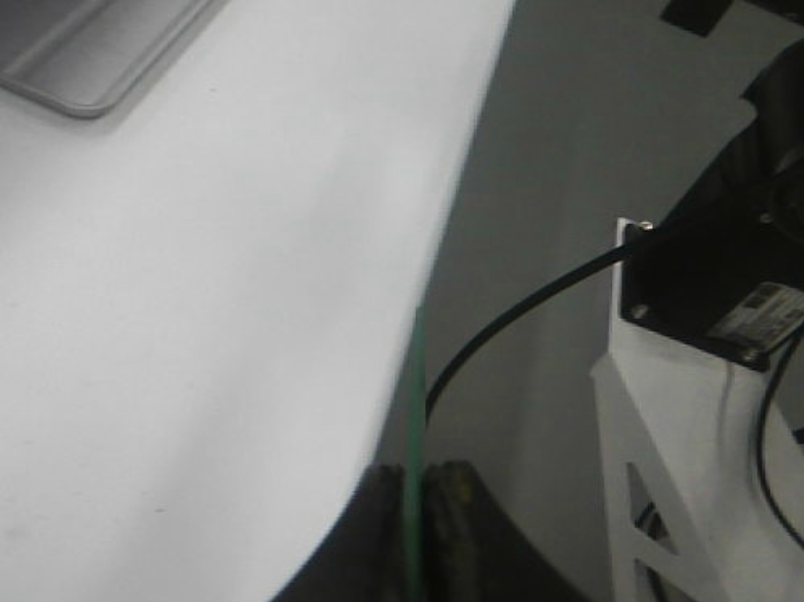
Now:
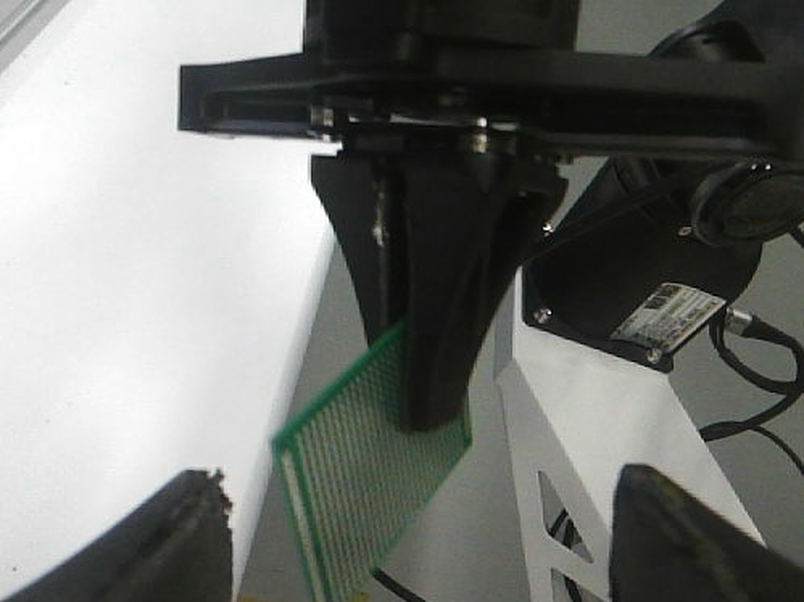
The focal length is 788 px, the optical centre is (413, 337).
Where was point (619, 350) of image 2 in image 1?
[715, 348]
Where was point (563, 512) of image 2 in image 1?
[650, 505]
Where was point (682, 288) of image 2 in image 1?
[782, 289]
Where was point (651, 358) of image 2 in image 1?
[747, 357]
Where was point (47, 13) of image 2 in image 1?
[196, 28]
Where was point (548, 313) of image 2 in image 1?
[645, 309]
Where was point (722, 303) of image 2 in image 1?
out of view
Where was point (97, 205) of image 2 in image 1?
[237, 199]
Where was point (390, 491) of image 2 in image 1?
moved
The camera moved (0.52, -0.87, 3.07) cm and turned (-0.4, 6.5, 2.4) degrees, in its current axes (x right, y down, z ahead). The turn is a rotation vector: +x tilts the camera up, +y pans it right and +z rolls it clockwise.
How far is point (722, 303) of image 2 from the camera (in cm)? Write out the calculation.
Same point in image 1: out of view, so can't triangulate
Depth ≈ 40.8 cm
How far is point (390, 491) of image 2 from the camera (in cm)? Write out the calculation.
Same point in image 1: it moved, so can't triangulate
Depth ≈ 19.7 cm
